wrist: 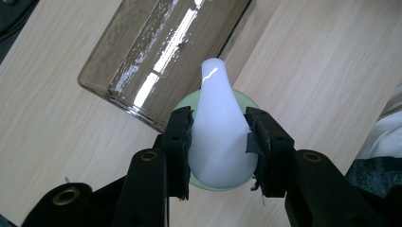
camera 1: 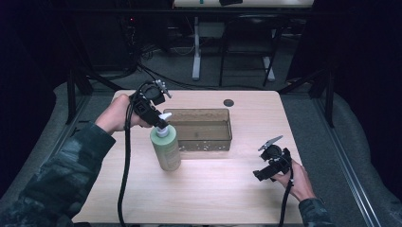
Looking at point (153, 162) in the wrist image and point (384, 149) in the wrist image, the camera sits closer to point (153, 162) in the wrist image.
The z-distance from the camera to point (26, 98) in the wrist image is 360 mm.
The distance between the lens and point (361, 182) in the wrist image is 299 mm.
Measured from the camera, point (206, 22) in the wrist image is 344 mm away.
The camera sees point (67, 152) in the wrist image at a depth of 351 mm.
